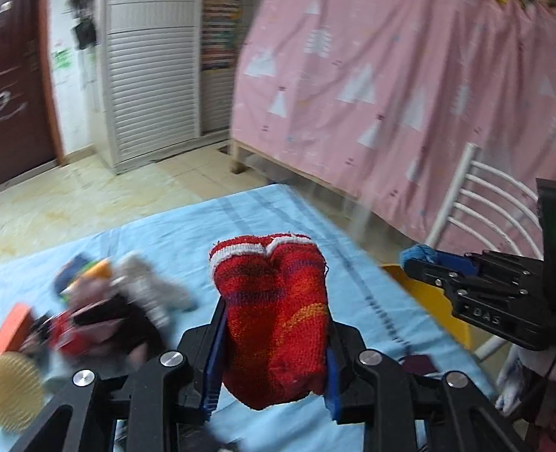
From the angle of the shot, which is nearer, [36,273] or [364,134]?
[36,273]

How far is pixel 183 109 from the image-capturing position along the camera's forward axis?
2.041m

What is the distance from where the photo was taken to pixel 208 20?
178.8cm

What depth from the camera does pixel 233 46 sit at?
208.5cm

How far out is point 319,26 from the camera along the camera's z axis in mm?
1264

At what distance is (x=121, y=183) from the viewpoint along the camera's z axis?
1.799 meters

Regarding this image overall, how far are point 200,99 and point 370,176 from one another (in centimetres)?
152.4

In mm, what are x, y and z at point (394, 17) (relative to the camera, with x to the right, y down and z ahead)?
(551, -973, 1031)

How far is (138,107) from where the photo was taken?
5.755 ft

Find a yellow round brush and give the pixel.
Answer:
[10, 389]

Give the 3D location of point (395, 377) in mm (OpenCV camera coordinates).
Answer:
(32, 40, 66)

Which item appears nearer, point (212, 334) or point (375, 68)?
point (212, 334)

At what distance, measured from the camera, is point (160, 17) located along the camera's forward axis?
1.481 m

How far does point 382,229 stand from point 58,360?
4.645 ft

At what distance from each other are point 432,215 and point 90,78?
229.4cm

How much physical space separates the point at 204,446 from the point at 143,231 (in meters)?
0.248

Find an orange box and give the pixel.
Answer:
(8, 331)

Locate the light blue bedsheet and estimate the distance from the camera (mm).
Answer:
(173,231), 329 mm

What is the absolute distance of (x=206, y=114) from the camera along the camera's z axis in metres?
2.270

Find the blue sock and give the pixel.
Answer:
(417,252)

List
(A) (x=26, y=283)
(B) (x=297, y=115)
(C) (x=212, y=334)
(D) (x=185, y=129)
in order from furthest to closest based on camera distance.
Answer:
(D) (x=185, y=129) → (B) (x=297, y=115) → (A) (x=26, y=283) → (C) (x=212, y=334)
